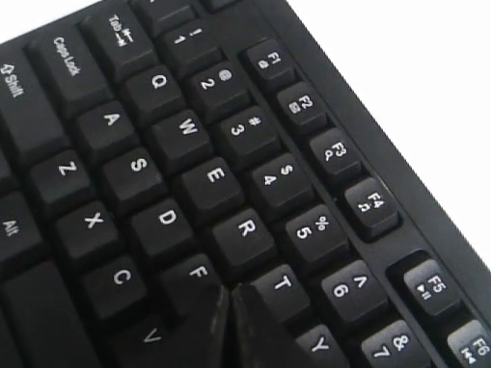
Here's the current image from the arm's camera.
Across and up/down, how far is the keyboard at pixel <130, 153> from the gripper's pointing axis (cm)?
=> It's 2.9 cm left and 4.0 cm up.
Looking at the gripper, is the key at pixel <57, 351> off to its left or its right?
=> Pretty sure it's left.
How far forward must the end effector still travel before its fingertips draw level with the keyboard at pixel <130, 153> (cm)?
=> 4.1 cm forward.
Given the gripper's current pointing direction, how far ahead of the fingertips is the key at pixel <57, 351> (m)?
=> About 0.006 m along the axis.
